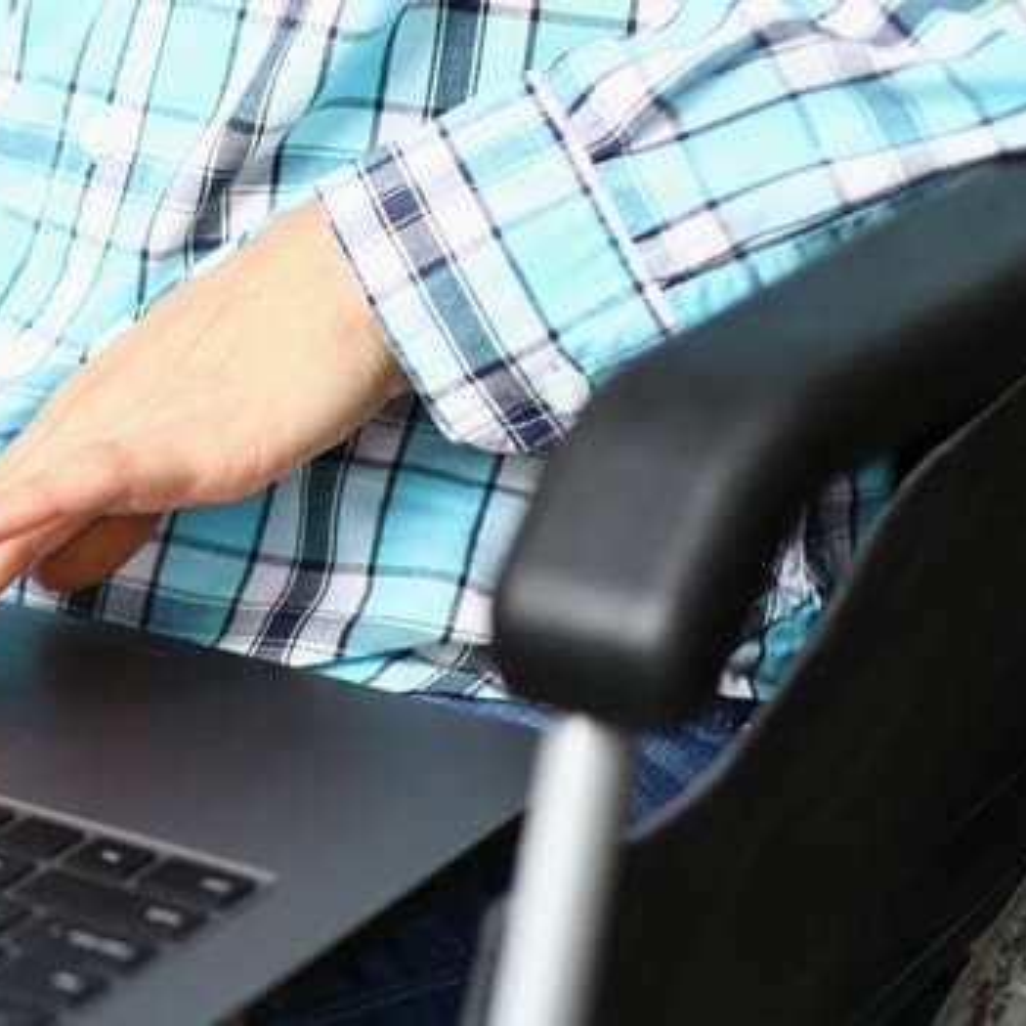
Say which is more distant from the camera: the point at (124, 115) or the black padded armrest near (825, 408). The point at (124, 115)
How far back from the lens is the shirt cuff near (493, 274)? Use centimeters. ~131.6 cm
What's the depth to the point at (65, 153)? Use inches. ~59.1 in
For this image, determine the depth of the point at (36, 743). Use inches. ~52.2 in
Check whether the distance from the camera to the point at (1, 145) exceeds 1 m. Yes
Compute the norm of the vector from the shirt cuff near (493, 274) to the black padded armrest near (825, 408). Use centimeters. ~20.9 cm
